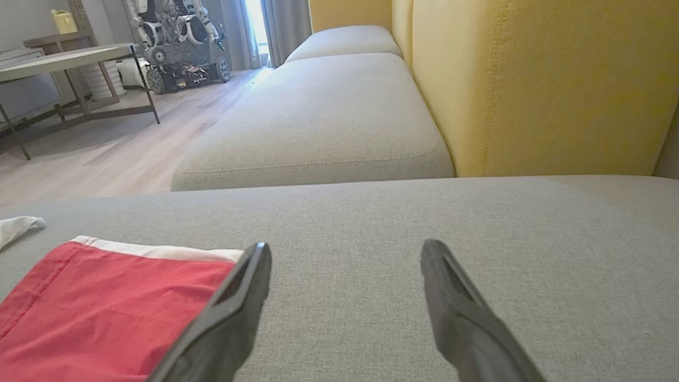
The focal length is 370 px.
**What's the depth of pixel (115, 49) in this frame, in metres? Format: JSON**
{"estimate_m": 2.16}

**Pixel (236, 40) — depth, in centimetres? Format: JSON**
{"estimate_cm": 373}

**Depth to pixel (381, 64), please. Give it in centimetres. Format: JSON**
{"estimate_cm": 135}

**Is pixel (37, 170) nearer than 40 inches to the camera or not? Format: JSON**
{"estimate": false}

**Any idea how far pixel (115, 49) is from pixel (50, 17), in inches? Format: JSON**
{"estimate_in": 55}

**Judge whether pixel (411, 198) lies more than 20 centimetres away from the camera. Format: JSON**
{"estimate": true}

